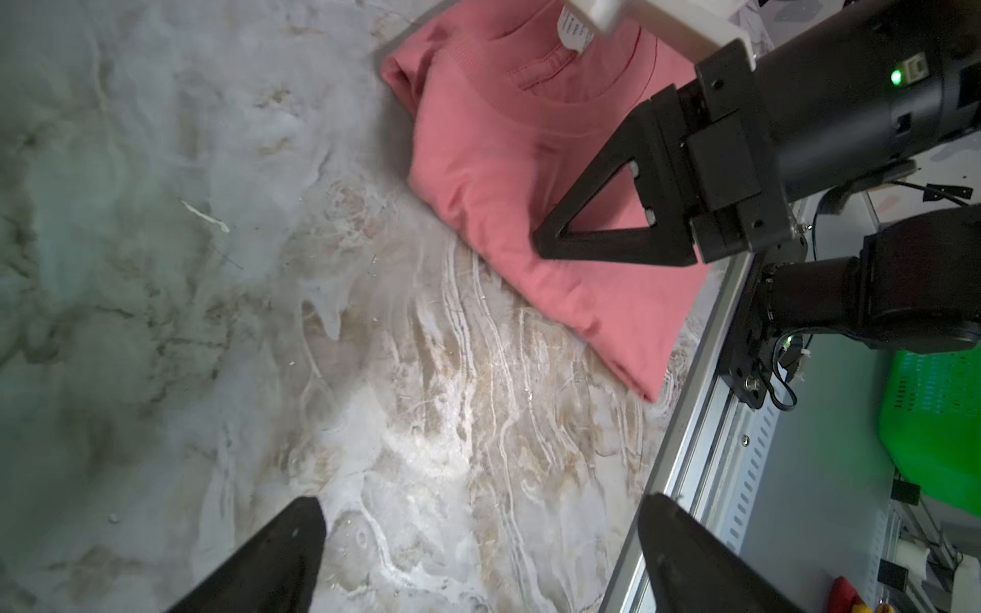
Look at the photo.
Straight-line range from the fingertips to the cloth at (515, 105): 19 cm.
